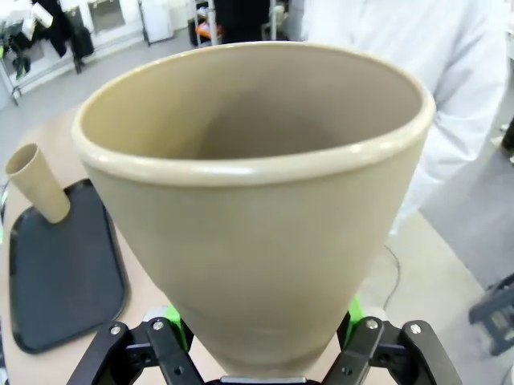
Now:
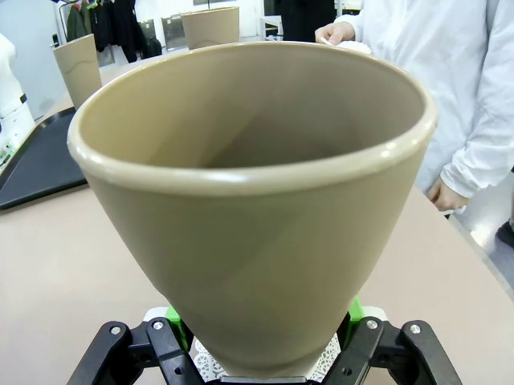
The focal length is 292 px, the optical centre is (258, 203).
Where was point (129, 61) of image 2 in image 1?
[60, 53]
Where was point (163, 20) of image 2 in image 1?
[89, 5]
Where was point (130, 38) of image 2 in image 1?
[57, 29]
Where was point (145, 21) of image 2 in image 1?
[71, 9]
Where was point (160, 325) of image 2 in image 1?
on the gripper
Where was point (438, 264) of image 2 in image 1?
hidden
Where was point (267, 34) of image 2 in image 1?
[198, 8]
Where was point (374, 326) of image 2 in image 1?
on the gripper
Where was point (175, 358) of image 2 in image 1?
on the gripper
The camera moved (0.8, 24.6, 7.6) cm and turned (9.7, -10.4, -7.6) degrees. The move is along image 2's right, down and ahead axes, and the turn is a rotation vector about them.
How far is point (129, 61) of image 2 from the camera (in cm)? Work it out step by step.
In image 1: (60, 53)
Lens distortion: too large to triangulate
Depth: about 328.1 cm
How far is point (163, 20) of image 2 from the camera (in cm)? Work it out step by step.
In image 1: (89, 5)
Lens distortion: too large to triangulate
Depth: about 331.4 cm
